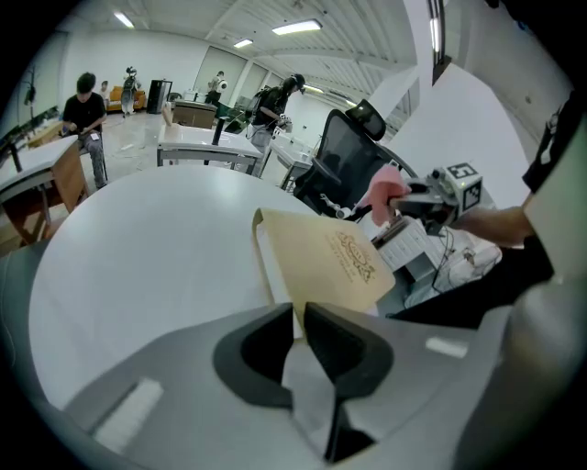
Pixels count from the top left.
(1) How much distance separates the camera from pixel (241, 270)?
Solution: 16 centimeters
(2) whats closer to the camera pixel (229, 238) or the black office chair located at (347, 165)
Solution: Pixel (229, 238)
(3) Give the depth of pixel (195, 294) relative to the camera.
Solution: 12 centimeters
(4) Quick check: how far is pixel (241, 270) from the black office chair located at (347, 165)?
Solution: 114 centimeters
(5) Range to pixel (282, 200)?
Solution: 31 centimeters
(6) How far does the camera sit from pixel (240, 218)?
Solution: 21 centimeters
